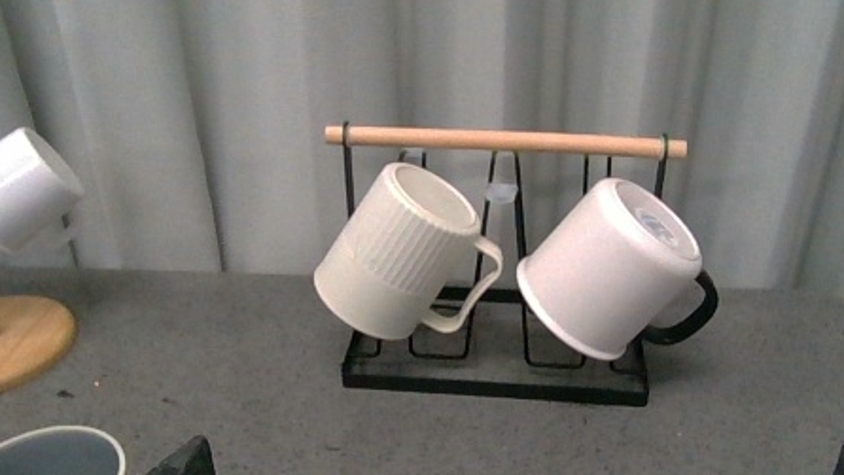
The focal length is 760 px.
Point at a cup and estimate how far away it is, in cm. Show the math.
Location: (381, 277)
Opposite edges: (366, 334), (459, 194)
Size in the image = sqrt((459 - 366)^2 + (334 - 194)^2) = 168 px
Real size: about 11.3 cm
Distance from the camera = focal length * real size / size in the image = 760 * 11.3 / 168 = 51.1 cm
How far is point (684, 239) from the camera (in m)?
0.485
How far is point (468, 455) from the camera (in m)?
0.500
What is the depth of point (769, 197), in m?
0.656
